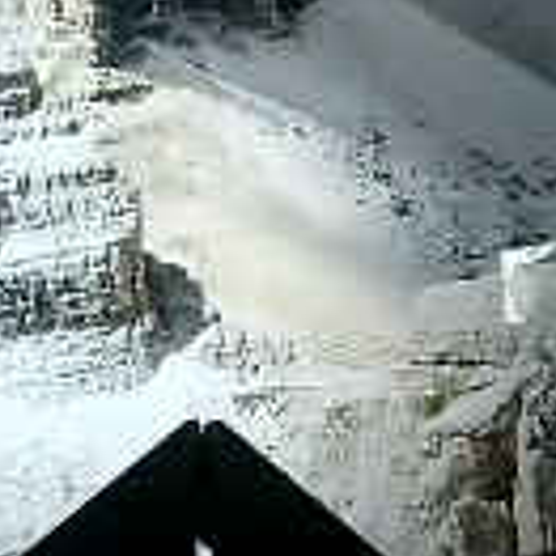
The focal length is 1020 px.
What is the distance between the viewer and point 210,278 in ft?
1.503

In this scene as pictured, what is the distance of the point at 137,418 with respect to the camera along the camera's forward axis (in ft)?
1.489

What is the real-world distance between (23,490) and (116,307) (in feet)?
0.297

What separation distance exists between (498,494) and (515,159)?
16.7cm

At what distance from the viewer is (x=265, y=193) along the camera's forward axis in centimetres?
46.3

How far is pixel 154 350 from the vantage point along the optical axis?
17.83 inches

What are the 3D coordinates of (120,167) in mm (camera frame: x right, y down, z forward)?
(-68, -48, 440)

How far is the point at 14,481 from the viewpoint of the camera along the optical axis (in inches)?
17.29

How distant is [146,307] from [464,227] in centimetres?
15.9

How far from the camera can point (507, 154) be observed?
50.2 centimetres

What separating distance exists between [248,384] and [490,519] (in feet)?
0.491

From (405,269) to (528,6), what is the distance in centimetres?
14.0

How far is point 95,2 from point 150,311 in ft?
0.447

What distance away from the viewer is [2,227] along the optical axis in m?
0.425

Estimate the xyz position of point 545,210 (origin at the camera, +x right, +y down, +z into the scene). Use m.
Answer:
(0.130, -0.033, 0.512)

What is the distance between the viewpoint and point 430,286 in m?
0.494

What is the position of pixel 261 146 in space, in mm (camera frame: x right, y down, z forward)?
(-8, -59, 460)

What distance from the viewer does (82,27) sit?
429mm
